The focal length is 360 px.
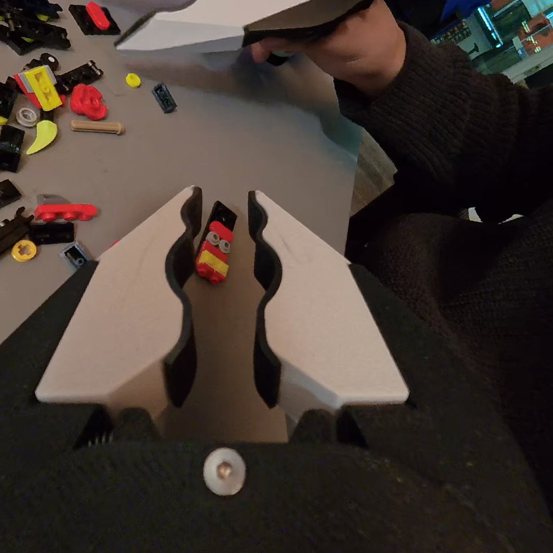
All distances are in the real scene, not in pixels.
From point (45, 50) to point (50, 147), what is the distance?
5.5 cm

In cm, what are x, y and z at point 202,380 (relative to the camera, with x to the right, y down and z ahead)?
(-3.7, 4.6, 16.8)

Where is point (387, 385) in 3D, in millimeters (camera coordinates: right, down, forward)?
(19, 19, 72)

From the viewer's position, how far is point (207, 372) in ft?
0.562

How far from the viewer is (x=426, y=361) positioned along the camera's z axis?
3.05 inches

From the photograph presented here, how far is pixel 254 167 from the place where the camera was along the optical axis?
244 millimetres

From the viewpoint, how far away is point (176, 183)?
0.611 feet

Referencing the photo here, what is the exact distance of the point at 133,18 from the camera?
0.193m

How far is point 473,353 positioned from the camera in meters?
0.243

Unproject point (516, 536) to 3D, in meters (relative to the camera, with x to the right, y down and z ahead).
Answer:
(0.031, 0.033, 0.058)

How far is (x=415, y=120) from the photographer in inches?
12.44

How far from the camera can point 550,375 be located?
0.709ft

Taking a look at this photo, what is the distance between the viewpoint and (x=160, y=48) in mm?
160
